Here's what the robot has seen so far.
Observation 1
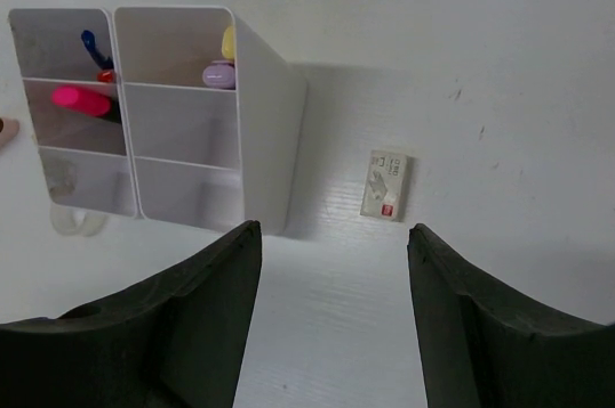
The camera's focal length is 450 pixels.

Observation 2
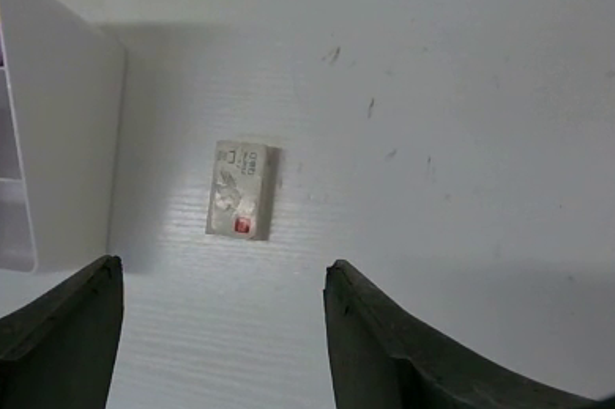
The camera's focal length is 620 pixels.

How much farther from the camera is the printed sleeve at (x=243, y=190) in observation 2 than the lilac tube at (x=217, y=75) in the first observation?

5.7 cm

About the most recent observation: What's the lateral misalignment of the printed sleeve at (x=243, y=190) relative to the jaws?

right by 0.4 cm

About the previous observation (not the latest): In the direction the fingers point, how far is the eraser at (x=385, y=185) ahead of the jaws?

~14.2 cm

